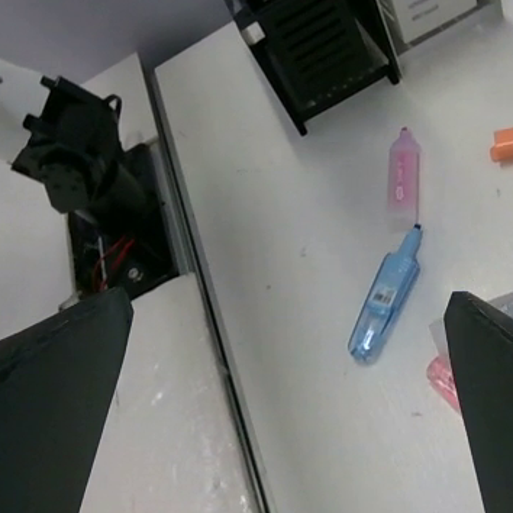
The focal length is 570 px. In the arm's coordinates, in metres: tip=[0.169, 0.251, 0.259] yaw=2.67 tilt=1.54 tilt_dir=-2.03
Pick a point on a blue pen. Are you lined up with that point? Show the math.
Blue pen: at (384, 297)
Going straight down, the gripper lands at: (454, 504)
Offset right in the image ≈ -0.027 m
Offset up in the image ≈ 0.136 m
Image right, in the arm's axes = (cos(yaw), sin(yaw)) = (cos(2.67), sin(2.67)) = (-0.891, 0.454)
Image up, in the arm's axes = (-sin(yaw), cos(yaw)) = (-0.454, -0.891)
Move = offset right × image right + offset up × image up = -0.027 × (-0.891, 0.454) + 0.136 × (-0.454, -0.891) = (-0.038, -0.133) m
Goal = tip + move = (0.169, 0.251) + (-0.038, -0.133) = (0.131, 0.118) m
Distance to move = √((-0.038)² + (-0.133)²) = 0.138 m
Lined up (within 0.02 m)? 0.138 ≥ 0.02, so no
